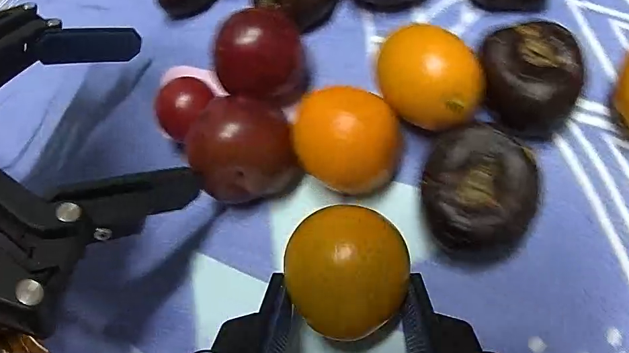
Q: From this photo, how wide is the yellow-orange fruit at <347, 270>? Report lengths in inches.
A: It's about 1.4 in across.
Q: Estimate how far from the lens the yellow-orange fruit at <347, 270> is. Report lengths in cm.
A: About 10.2 cm.
